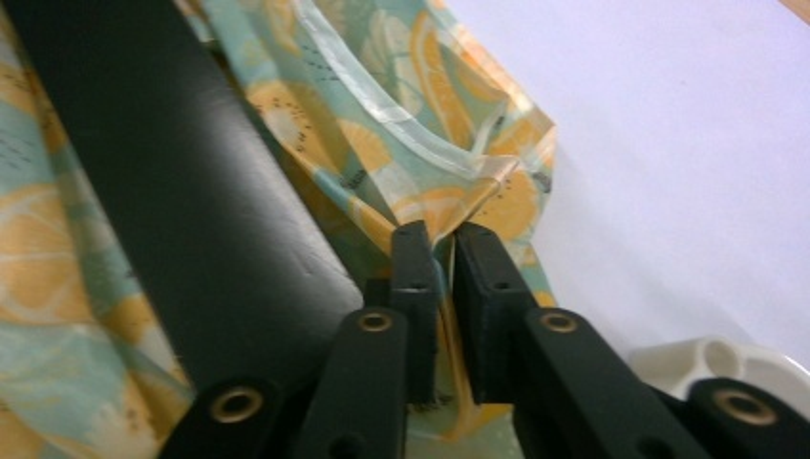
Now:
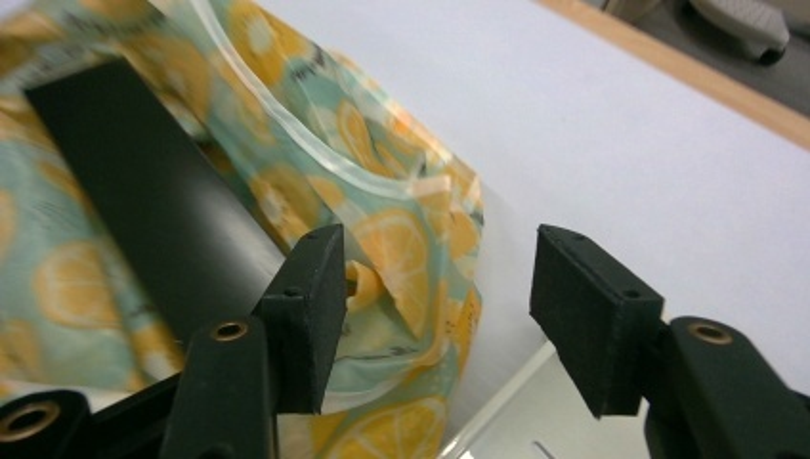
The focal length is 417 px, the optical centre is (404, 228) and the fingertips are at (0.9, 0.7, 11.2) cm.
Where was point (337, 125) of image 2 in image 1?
[410, 45]
